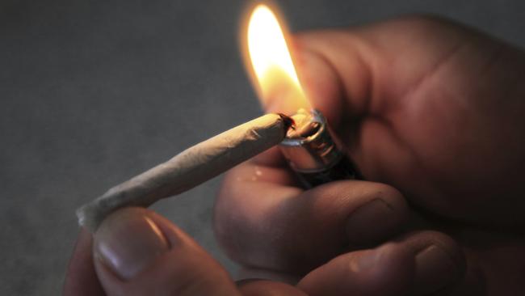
> How far away from the viewer does the flame at (x=273, y=64) sit?
1: 11 cm
2: 16 cm
3: 25 cm
3
> Let me know the depth of the cigarette paper.
1: 20 cm
2: 14 cm
1
> I need the length of the cigarette paper.
1: 2 cm
2: 5 cm
3: 8 cm
4: 4 cm
2
> what length is the flame at (x=273, y=64)
1: 7 cm
2: 2 cm
3: 5 cm
4: 3 cm
4
